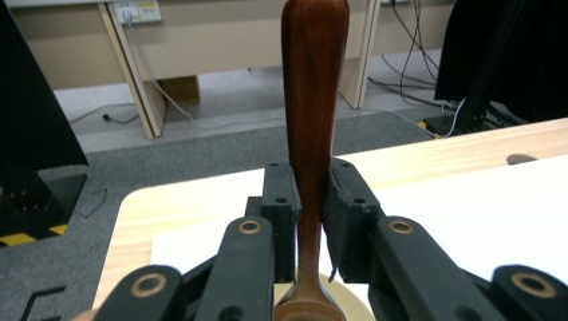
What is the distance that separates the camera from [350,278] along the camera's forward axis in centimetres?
8.0

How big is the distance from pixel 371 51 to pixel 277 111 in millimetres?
633

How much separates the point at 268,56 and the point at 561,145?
1.259m

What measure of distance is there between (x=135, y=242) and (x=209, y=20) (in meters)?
1.223

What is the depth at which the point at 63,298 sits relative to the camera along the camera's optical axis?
3.012 feet

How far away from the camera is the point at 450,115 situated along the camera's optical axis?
5.431ft

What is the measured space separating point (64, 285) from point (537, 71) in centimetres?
195.9

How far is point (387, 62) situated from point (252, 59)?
49.82 inches

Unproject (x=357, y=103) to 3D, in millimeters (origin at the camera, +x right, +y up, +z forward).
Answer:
(454, 355, 1786)

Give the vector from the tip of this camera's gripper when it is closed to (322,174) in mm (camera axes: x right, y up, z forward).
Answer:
(2, 3, -27)

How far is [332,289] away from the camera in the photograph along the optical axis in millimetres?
193

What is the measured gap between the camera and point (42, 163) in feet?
3.718

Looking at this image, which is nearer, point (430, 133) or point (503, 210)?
point (503, 210)

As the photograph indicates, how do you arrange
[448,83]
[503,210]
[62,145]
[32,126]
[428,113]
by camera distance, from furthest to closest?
[428,113] → [448,83] → [62,145] → [32,126] → [503,210]

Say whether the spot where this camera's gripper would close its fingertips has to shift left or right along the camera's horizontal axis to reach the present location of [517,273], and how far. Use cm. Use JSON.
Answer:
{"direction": "right", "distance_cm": 3.5}

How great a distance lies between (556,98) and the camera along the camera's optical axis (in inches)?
45.85

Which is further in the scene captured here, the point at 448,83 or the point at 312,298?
the point at 448,83

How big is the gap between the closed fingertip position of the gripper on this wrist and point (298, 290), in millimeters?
44

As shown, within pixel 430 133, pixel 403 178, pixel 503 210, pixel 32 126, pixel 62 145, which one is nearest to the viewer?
pixel 503 210

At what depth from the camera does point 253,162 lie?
56.06 inches

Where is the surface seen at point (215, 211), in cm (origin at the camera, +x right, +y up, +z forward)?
(-8.3, -6.2, 35.4)

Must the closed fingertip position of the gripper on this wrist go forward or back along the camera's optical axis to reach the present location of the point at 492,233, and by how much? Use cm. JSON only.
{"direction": "forward", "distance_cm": 18.2}

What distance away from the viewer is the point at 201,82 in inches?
84.85

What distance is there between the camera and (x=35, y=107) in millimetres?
995

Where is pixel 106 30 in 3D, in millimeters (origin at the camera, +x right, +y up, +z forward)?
(-756, 563, 1232)

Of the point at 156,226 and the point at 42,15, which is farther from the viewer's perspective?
the point at 42,15

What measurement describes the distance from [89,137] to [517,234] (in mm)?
1897
